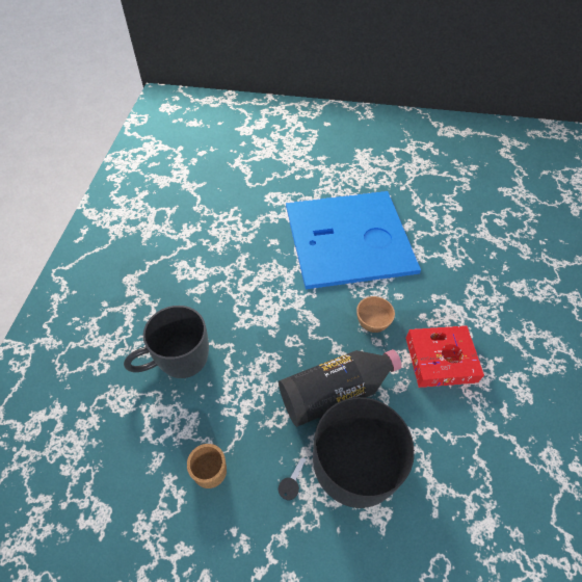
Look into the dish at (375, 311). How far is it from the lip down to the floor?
0.7 inches
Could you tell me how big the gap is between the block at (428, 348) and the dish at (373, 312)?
1.1 inches
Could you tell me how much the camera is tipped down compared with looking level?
55 degrees
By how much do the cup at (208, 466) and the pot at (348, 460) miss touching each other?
4.4 inches
